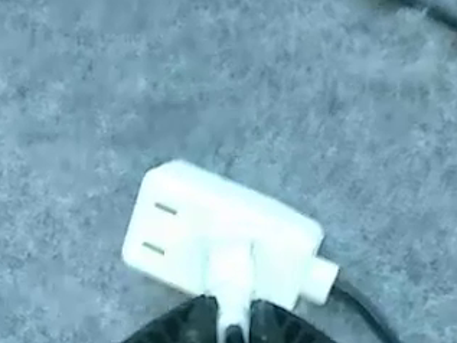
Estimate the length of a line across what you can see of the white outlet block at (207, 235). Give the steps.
Physical size ~ 5.7 cm
Endpoints: (136, 205), (330, 288)
Size in the image = sqrt((330 - 136)**2 + (288 - 205)**2) = 211 px
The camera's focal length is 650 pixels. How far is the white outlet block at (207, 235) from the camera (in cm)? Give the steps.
Distance from the camera = focal length * physical size / size in the image = 650 * 5.7 / 211 = 17.6 cm
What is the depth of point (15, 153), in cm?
20.7
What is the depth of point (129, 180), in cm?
19.7
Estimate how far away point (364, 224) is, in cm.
17.8
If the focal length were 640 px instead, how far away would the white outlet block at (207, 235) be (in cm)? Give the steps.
Distance from the camera = focal length * physical size / size in the image = 640 * 5.7 / 211 = 17.3 cm
